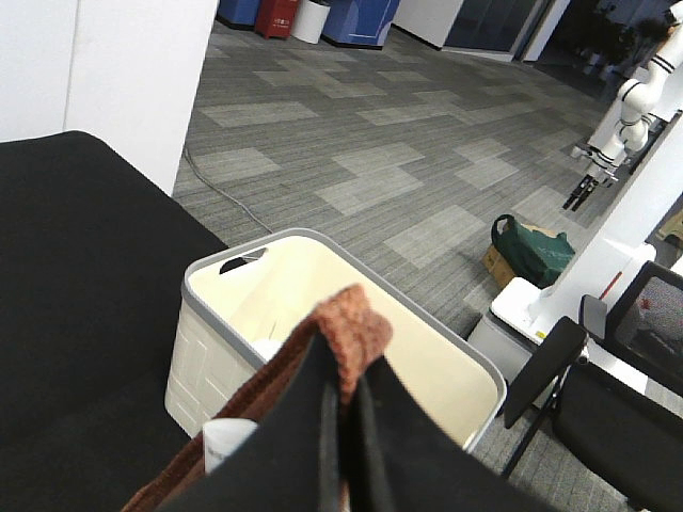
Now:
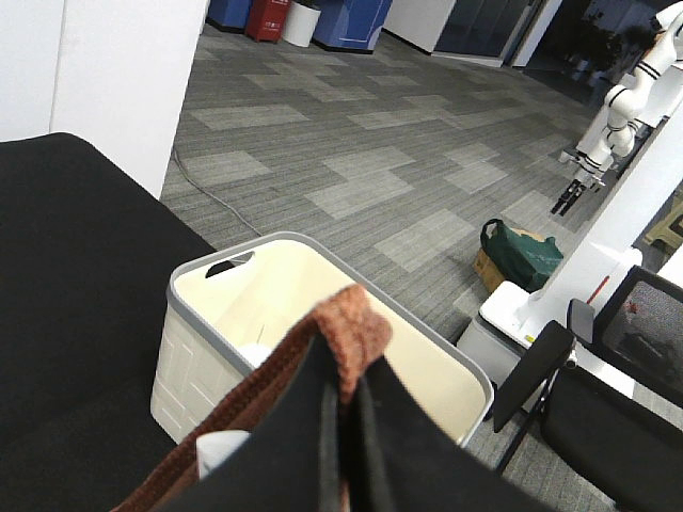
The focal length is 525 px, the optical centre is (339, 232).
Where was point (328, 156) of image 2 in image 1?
[338, 152]
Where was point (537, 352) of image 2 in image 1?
[548, 348]
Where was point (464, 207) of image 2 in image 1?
[475, 203]
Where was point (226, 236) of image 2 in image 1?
[237, 232]
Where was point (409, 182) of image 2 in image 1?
[419, 178]
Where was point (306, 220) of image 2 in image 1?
[316, 216]
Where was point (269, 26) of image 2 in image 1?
[279, 22]
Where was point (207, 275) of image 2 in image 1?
[221, 272]
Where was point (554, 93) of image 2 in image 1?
[565, 87]
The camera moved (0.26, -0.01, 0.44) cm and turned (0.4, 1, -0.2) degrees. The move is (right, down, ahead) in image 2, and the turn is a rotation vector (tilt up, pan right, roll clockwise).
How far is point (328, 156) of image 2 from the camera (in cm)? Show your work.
Match in image 1: (338, 152)
Lens distortion: small
Corrected for the turn = (338, 152) rotated by (-0.4, -1, 0.2) degrees = (329, 156)
Disparity in x = 329 - 328 = 1 px, too small to triangulate
Depth by eye ≈ 344.6 cm
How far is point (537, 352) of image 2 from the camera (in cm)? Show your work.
Match in image 1: (548, 348)
Lens distortion: small
Corrected for the turn = (548, 348) rotated by (-0.4, -1, 0.2) degrees = (537, 352)
Disparity in x = 537 - 537 = 0 px, too small to triangulate
Depth by eye ≈ 147.6 cm
